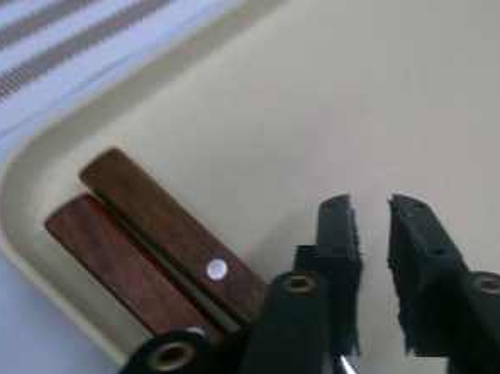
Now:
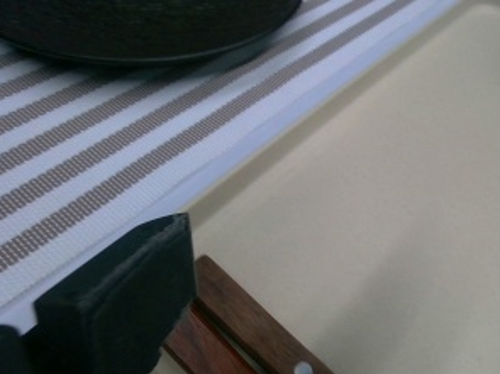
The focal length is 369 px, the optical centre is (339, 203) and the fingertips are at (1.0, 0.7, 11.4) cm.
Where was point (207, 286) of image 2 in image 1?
[115, 180]
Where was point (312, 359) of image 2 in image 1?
[229, 257]
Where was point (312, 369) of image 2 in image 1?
[227, 267]
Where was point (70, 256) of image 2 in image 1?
out of view
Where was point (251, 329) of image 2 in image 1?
[161, 224]
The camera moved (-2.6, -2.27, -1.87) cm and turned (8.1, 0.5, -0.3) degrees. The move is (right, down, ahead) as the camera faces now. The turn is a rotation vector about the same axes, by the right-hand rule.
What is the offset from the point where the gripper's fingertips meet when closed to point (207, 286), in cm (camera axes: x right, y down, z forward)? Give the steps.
Match in image 1: (115, 180)
Lens distortion: small
Corrected for the turn = (115, 180) rotated by (-8.1, -0.5, 0.3) degrees = (110, 231)
Shift in x = 110 - 207 = -97 px
Pixels from centre = 110 - 339 = -229 px
Depth = (focal length * move right - pixels from centre * move ahead) / shift = (369 * (-2.6) - (-229) * (-1.87)) / (-97) = (-959.4 - 428.23) / (-97) = -1387.63 / (-97) = 14.3 cm
Right of the camera = (x - centre x) * depth / focal length = (207 - 339) * 14.3 / 369 = -5.1 cm
Down from the camera = (y - centre y) * depth / focal length = (286 - 203) * 14.3 / 369 = 3.2 cm
From the fingertips = (right, down, depth) - fingertips = (-5.1, 3.2, 14.3) - (1.0, 0.7, 11.4) = (-6.1, 2.5, 2.9) cm
Between the fingers? no
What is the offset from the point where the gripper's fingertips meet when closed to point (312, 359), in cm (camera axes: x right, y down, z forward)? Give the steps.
Match in image 1: (229, 257)
Lens distortion: small
Corrected for the turn = (229, 257) rotated by (-8.1, -0.5, 0.3) degrees = (222, 311)
Shift in x = 222 - 312 = -90 px
Pixels from centre = 222 - 339 = -117 px
Depth = (focal length * move right - pixels from centre * move ahead) / shift = (369 * (-2.6) - (-117) * (-1.87)) / (-90) = (-959.4 - 218.79) / (-90) = -1178.19 / (-90) = 13.1 cm
Right of the camera = (x - centre x) * depth / focal length = (312 - 339) * 13.1 / 369 = -1.0 cm
Down from the camera = (y - centre y) * depth / focal length = (359 - 203) * 13.1 / 369 = 5.5 cm
From the fingertips = (right, down, depth) - fingertips = (-1.0, 5.5, 13.1) - (1.0, 0.7, 11.4) = (-2.0, 4.8, 1.7) cm
Between the fingers? no
